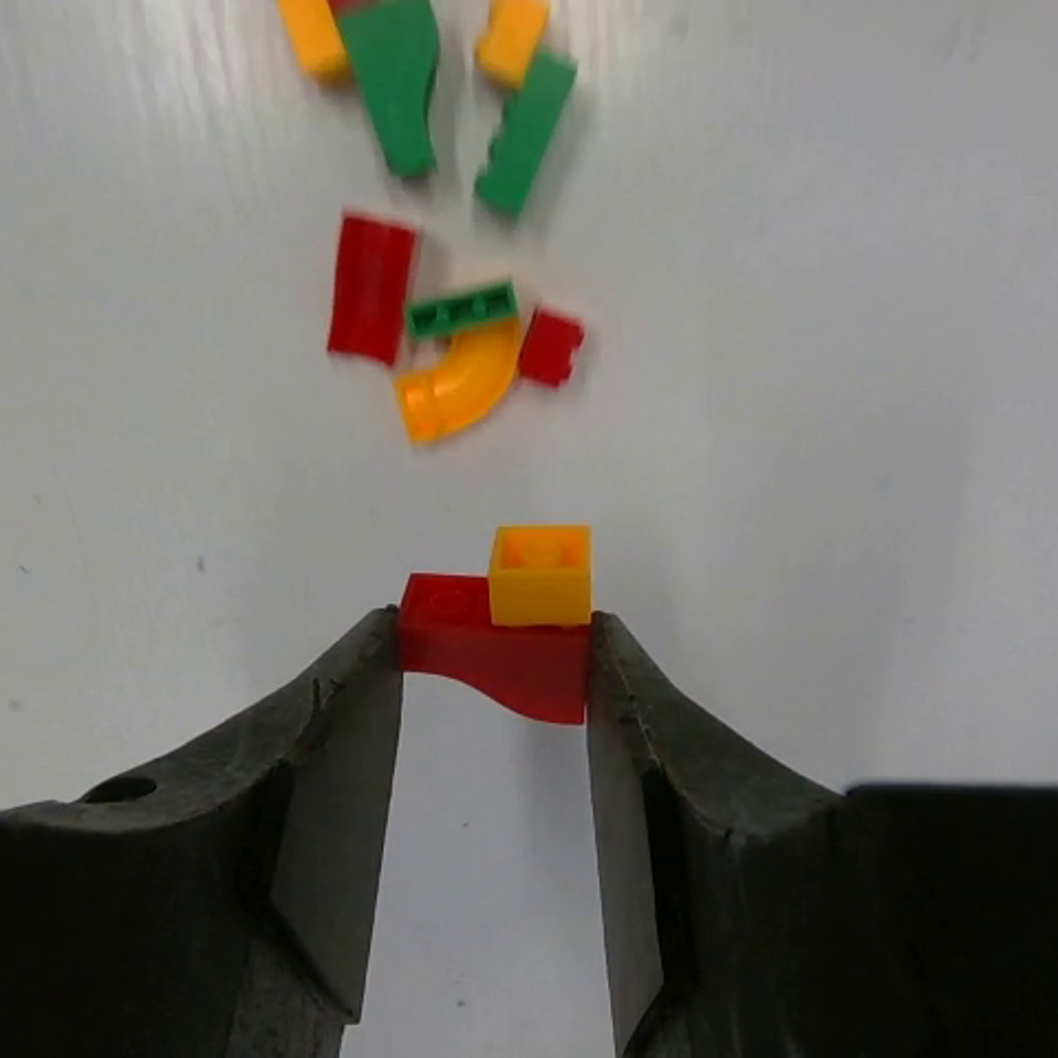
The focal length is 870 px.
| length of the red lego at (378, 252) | 3.0 cm |
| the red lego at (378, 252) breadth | 1.5 cm |
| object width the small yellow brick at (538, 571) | 1.5 cm |
